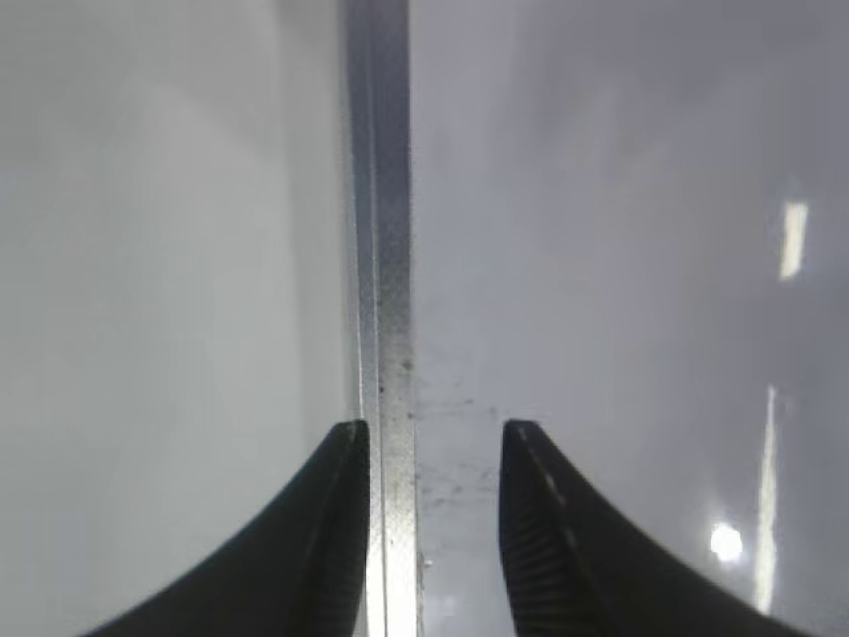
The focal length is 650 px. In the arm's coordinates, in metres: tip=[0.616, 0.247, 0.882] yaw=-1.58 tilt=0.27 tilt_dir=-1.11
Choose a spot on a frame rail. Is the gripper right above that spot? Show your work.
Frame rail: at (381, 266)
Where the gripper would land: (371, 352)
Error right in the picture ≈ 0.004 m
Error up in the picture ≈ 0.026 m
Picture right, in the arm's axes = (cos(yaw), sin(yaw)) = (cos(-1.58), sin(-1.58)) = (-0.009, -1.000)
Picture up, in the arm's axes = (-sin(yaw), cos(yaw)) = (1.000, -0.009)
Move = error right · picture right + error up · picture up = 0.004 · (-0.009, -1.000) + 0.026 · (1.000, -0.009) = (0.026, -0.004) m
New position = tip + move = (0.616, 0.247) + (0.026, -0.004) = (0.642, 0.243) m
Length of the move = √(0.026² + (-0.004)²) = 0.026 m
Lined up (within 0.02 m)? 0.026 ≥ 0.02, so no
